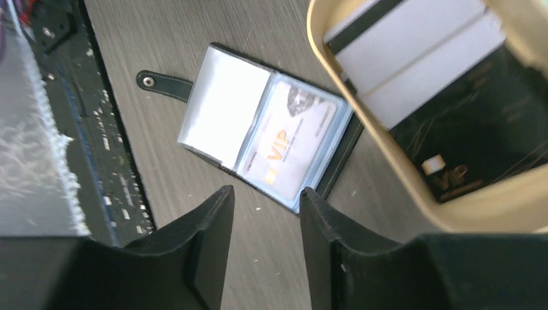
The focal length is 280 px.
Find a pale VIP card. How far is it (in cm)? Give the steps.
Position in the image: (295, 122)
Edge pixels: (265, 184), (307, 92)
Apparent span = √((307 − 265)² + (184 − 92)²) = 101 px
True span ≈ 8.3 cm
Distance from the camera = focal length × true span ÷ apparent span = 280 × 8.3 ÷ 101 = 23.0 cm
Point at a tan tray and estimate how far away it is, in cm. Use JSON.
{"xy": [505, 206], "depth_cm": 16.9}
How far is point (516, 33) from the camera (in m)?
0.163
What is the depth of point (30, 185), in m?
0.394
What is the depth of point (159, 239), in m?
0.077
